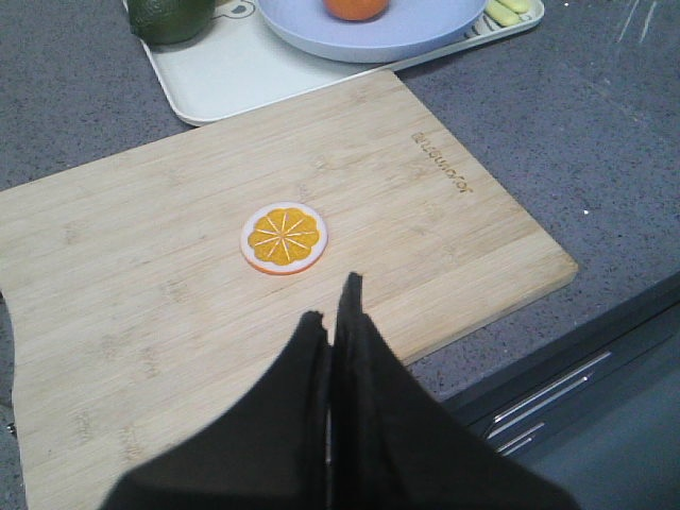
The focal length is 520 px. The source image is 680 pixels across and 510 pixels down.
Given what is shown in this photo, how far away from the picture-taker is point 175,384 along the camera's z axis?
0.284m

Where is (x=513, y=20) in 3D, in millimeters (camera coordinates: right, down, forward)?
(168, -205, 510)

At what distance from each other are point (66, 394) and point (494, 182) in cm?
29.7

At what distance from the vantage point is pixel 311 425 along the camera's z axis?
0.076m

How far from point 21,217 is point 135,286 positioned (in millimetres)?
105

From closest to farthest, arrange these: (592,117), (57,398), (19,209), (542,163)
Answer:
(57,398) → (19,209) → (542,163) → (592,117)

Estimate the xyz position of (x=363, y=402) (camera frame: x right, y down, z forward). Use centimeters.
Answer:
(0.4, 2.7, 8.3)

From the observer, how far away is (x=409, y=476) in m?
0.061

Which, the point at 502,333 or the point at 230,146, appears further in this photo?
the point at 230,146

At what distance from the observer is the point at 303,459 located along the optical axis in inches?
2.49

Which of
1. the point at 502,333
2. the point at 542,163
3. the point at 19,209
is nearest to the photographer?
the point at 502,333

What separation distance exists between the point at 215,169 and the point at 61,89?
0.194m

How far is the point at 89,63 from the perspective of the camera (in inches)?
19.29

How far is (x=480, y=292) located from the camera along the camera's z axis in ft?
1.043

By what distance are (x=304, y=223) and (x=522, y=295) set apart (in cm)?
14.4

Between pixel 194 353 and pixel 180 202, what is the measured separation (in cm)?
11.6

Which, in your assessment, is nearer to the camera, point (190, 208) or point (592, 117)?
point (190, 208)

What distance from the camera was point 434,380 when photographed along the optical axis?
11.72 inches

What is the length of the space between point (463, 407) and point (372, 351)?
254 millimetres

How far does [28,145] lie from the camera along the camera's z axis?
422mm

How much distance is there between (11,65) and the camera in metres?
0.490

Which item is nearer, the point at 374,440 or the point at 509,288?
the point at 374,440

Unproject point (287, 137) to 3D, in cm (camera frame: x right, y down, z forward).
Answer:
(-4.1, -7.3, 40.3)
